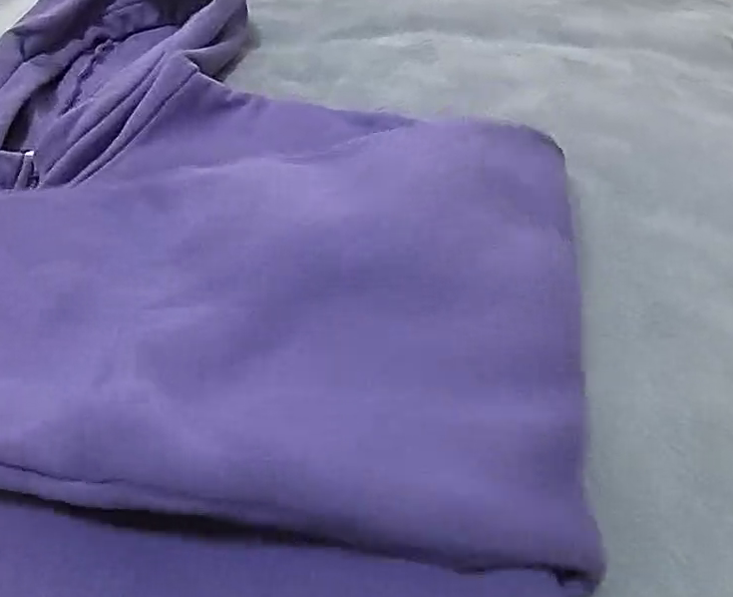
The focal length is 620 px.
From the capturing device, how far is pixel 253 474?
150 mm

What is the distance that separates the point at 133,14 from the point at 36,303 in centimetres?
34.6

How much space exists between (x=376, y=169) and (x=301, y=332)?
83mm

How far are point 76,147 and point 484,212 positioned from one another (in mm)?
213

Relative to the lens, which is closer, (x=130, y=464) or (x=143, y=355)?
(x=130, y=464)

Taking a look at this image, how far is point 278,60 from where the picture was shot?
0.368 metres

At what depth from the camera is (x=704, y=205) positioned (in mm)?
248

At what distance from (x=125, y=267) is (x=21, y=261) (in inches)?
1.96

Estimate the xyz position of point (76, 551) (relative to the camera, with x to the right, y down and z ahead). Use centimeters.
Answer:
(-8.5, 6.9, 15.1)

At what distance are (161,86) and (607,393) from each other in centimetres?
26.3

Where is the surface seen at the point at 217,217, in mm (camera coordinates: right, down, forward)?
(-55, -33, 229)

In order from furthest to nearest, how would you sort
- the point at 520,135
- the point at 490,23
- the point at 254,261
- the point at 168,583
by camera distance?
1. the point at 490,23
2. the point at 520,135
3. the point at 254,261
4. the point at 168,583

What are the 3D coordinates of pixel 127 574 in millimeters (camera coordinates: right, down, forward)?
(-66, 73, 145)

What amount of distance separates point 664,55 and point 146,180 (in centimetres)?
33.3

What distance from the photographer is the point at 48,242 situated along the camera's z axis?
0.757ft

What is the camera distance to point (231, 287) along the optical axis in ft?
0.650

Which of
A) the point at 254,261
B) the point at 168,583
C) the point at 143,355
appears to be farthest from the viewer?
the point at 254,261

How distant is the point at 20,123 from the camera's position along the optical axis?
13.07 inches

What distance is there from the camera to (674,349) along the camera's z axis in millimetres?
193

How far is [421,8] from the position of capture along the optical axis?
414 mm

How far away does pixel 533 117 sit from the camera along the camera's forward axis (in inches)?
11.73

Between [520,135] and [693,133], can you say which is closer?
[520,135]

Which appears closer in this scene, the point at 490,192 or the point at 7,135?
the point at 490,192
